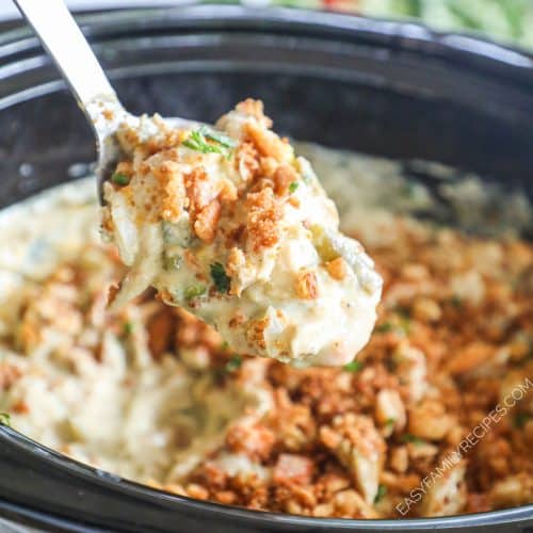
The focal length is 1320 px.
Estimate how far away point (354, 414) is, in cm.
43.4
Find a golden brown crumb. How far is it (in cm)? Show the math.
Pixel: (262, 219)
Endpoints: (262, 190), (263, 247)
Apparent span = sqrt((263 - 262)^2 + (247 - 190)^2) = 57 px
Actual span ≈ 1.6 cm
Distance = focal length * actual span / apparent span = 1320 * 1.6 / 57 = 37.1 cm
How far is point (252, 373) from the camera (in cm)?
44.7
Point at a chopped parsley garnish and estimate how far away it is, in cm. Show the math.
Pixel: (209, 142)
Endpoints: (186, 139), (235, 145)
Apparent span = sqrt((235 - 186)^2 + (145 - 139)^2) = 49 px
Actual span ≈ 1.4 cm
Distance = focal length * actual span / apparent span = 1320 * 1.4 / 49 = 37.7 cm
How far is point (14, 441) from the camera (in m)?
0.345
